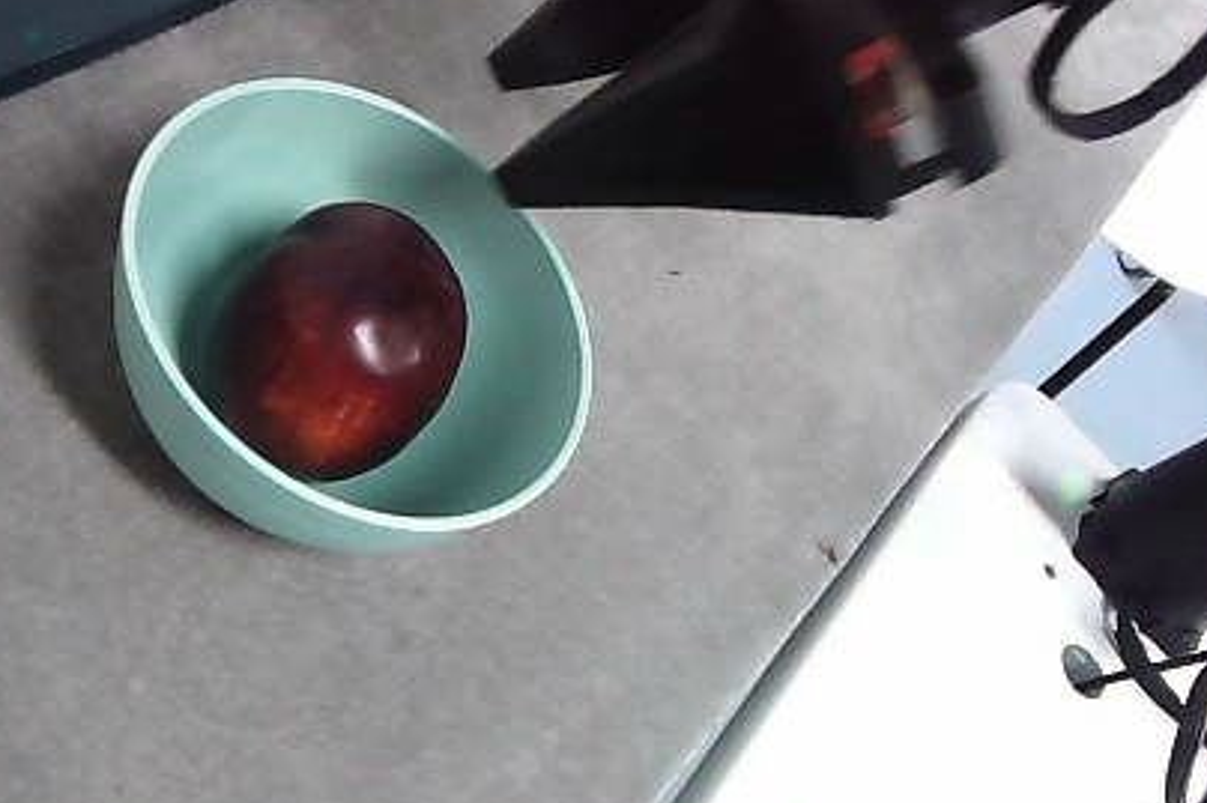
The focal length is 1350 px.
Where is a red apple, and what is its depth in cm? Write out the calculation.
Location: (342, 335)
Opposite edges: (257, 267), (430, 419)
Span in pixels = sqrt((430 - 257)^2 + (419 - 267)^2) = 230 px
True span: about 5.4 cm
Distance from the camera = focal length * true span / span in pixels = 1350 * 5.4 / 230 = 31.7 cm
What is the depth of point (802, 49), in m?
0.271
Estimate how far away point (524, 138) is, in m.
0.447
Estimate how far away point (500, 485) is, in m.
0.327
